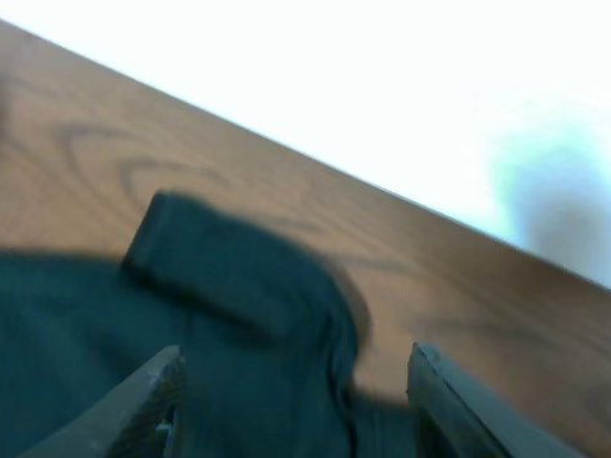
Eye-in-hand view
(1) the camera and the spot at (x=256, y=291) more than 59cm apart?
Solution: No
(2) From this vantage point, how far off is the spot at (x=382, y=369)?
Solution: Roughly 31.7cm from the viewpoint.
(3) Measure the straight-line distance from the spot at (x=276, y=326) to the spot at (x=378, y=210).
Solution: I get 13.8cm.
